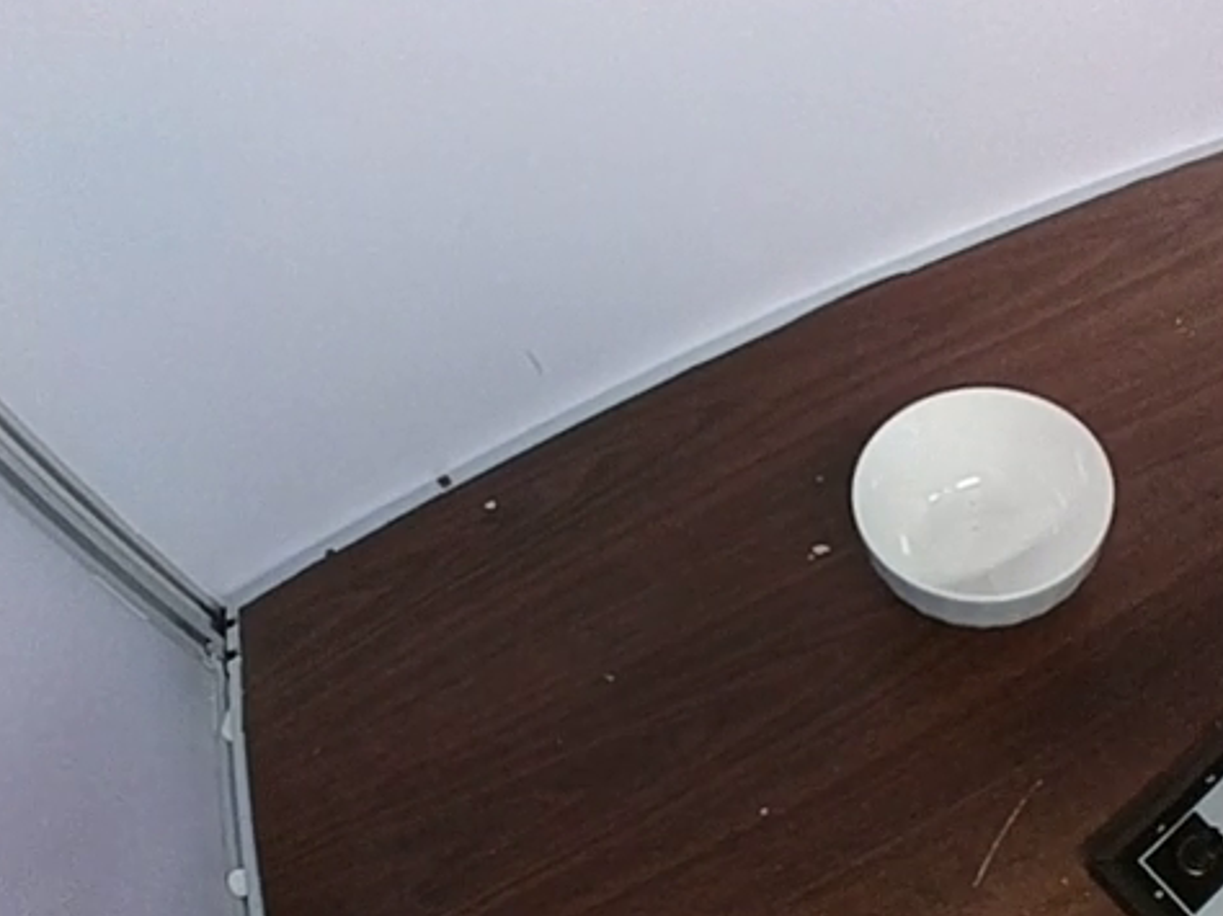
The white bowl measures eleven centimetres across.
